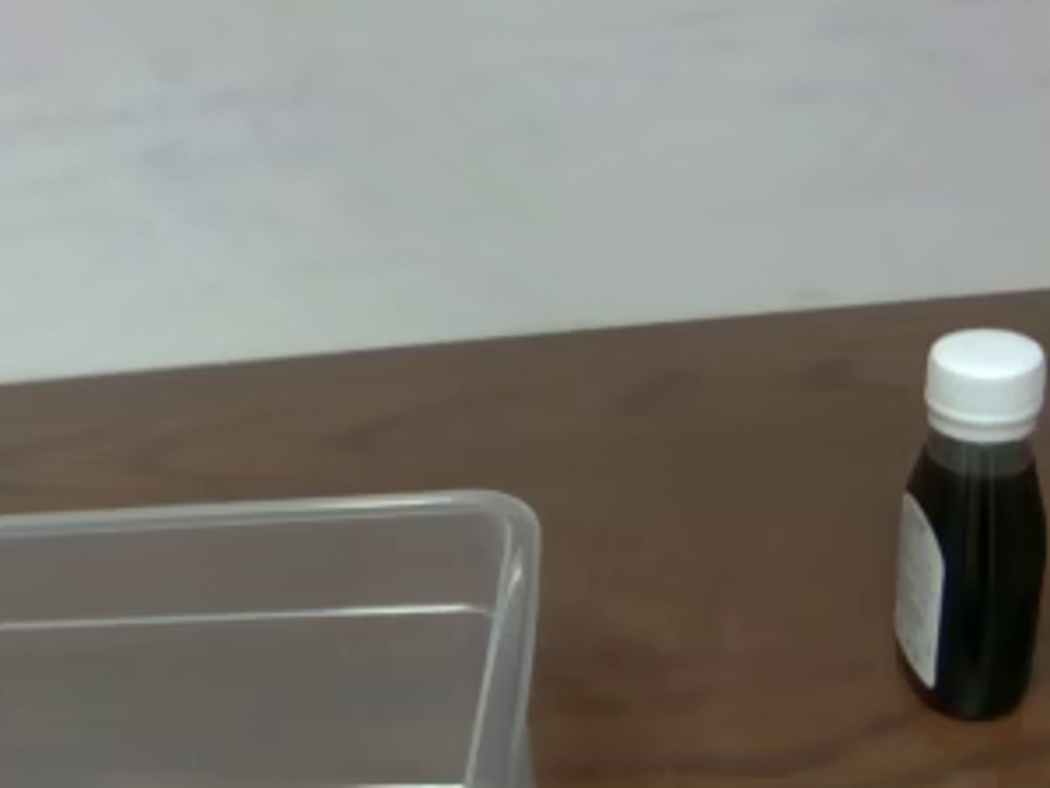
width of the bottle - 4 centimeters
the bottle located at (971, 513) distance from the container located at (208, 681) - 22 centimeters
the bottle z distance from camera - 31 centimeters
